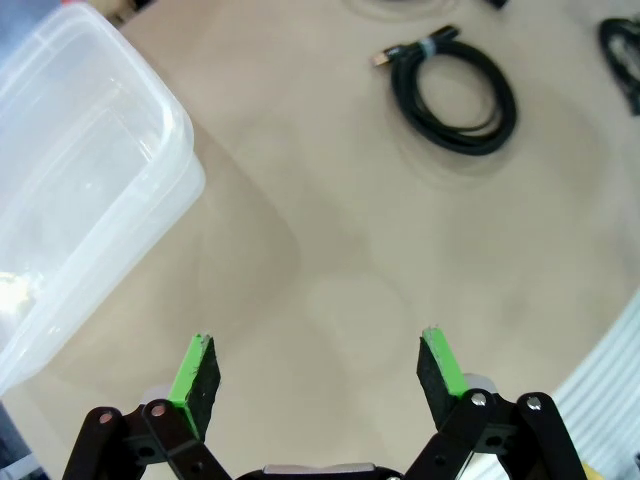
Question: How far off is the point at x=531, y=360 from whoever took this picture?
Answer: 0.28 m

Question: How far into the scene is the point at x=490, y=157, counting from the camera?
Answer: 0.30 m

Question: From the camera, how far is the point at x=571, y=148?
Answer: 0.30 m

